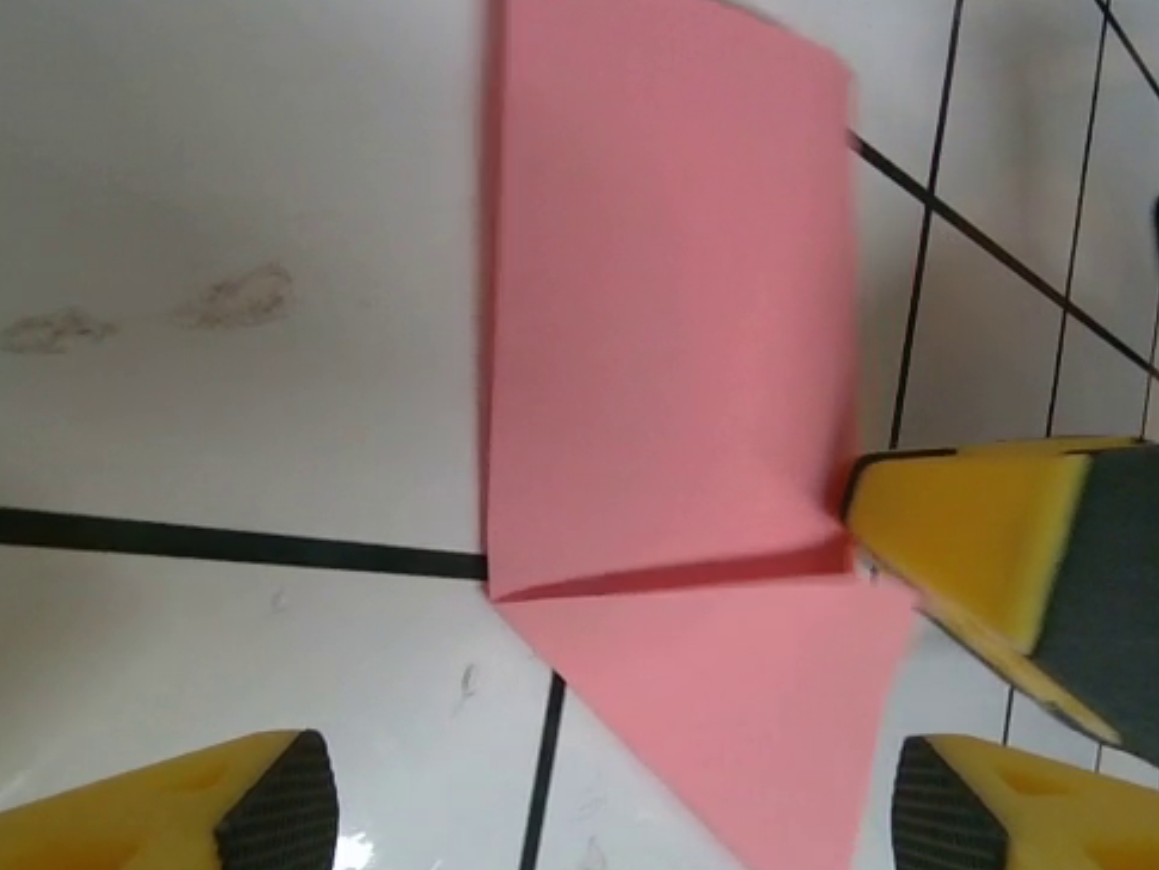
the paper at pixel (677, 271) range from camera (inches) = 6.4
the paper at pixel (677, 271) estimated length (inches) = 5.9
